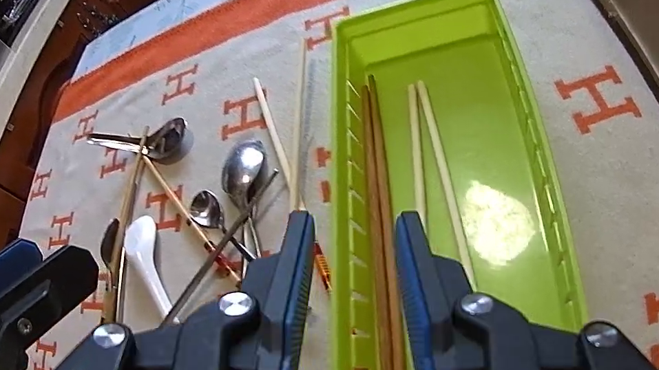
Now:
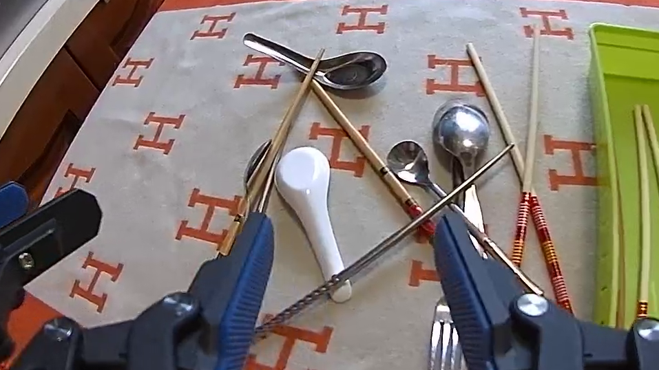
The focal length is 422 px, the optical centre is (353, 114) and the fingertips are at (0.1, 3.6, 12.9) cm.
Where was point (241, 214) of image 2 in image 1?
[111, 282]
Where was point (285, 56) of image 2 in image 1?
[121, 142]
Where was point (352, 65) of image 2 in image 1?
[166, 134]
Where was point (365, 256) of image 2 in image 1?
[181, 297]
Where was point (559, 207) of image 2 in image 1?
[331, 218]
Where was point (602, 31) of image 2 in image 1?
[350, 24]
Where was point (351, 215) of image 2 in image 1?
[175, 266]
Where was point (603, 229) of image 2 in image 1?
[365, 232]
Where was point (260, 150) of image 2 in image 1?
[112, 229]
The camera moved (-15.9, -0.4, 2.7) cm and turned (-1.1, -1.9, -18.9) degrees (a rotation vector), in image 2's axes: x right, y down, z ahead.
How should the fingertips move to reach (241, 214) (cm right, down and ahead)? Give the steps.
In image 1: (111, 282)
Lens distortion: too large to triangulate
Depth by eye ≈ 28.3 cm
Right of the camera ≈ -7.8 cm
Down from the camera ≈ 7.0 cm
From the fingertips = (right, down, depth) − fingertips = (-7.8, 7.0, 28.3) − (0.1, 3.6, 12.9) = (-7.9, 3.4, 15.4) cm
Is that point where the fingertips would close? no
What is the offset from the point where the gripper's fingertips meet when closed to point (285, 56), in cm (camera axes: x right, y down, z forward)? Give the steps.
In image 1: (121, 142)
Lens distortion: too large to triangulate
Depth by eye ≈ 36.7 cm
Right of the camera = (x − centre x) × depth ÷ focal length = (285 − 353) × 36.7 ÷ 422 = -5.9 cm
Down from the camera = (y − centre y) × depth ÷ focal length = (56 − 114) × 36.7 ÷ 422 = -5.0 cm
From the fingertips = (right, down, depth) − fingertips = (-5.9, -5.0, 36.7) − (0.1, 3.6, 12.9) = (-6.0, -8.6, 23.8) cm
Is that point where the fingertips would close? no
